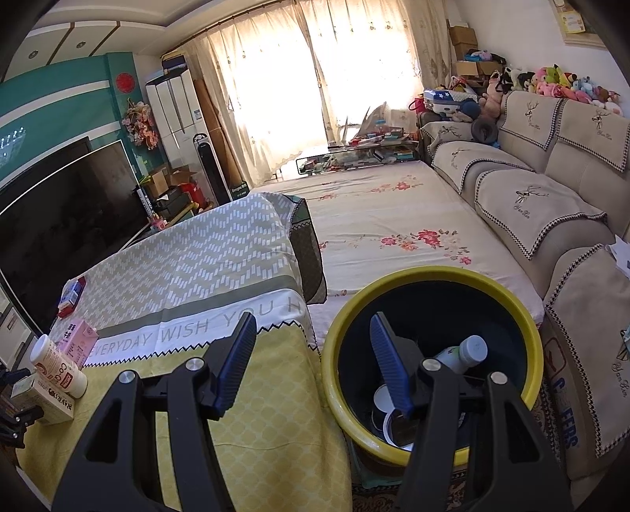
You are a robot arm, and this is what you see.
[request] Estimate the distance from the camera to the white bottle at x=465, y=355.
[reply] About 24.4 centimeters.
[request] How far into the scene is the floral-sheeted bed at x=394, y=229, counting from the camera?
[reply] Close to 123.9 centimeters.
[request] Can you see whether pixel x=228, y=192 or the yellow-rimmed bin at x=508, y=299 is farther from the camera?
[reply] My answer is pixel x=228, y=192.
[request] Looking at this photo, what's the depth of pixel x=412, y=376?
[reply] 6.9 centimeters from the camera.
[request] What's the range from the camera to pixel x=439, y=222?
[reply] 118.3 centimeters.
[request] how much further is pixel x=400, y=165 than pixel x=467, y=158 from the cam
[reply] Pixel x=400, y=165 is 89.5 centimeters farther back.
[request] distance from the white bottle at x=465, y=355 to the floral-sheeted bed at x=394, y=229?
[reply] My estimate is 106.0 centimeters.
